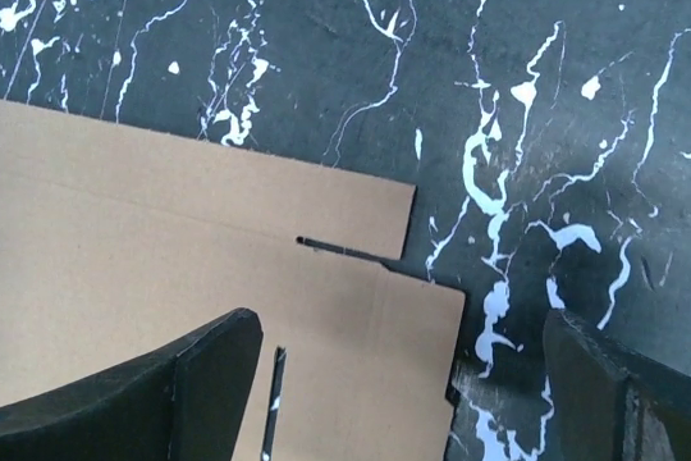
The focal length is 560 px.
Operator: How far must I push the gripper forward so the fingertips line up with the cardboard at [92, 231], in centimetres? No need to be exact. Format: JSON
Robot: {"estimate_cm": 7}
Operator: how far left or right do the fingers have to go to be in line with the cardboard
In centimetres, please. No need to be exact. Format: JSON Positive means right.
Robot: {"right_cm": -13}
